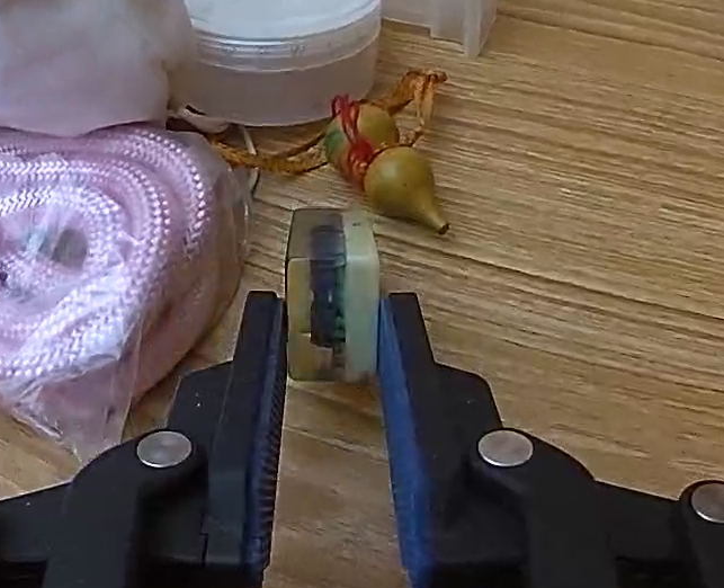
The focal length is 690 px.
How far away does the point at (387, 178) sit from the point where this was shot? About 16 cm.
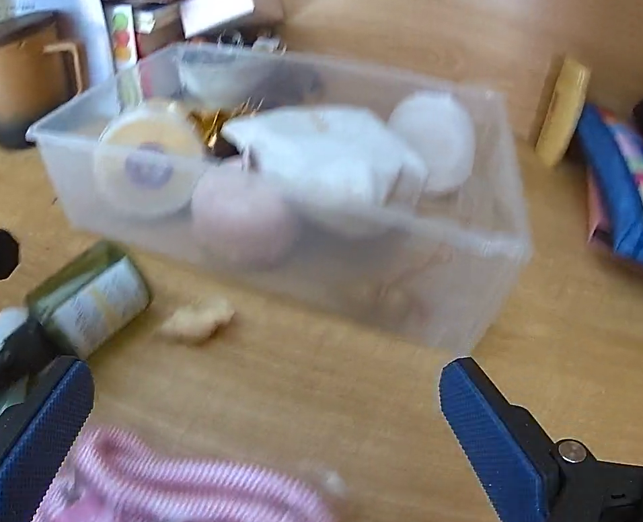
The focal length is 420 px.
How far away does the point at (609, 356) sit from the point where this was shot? About 20 cm.
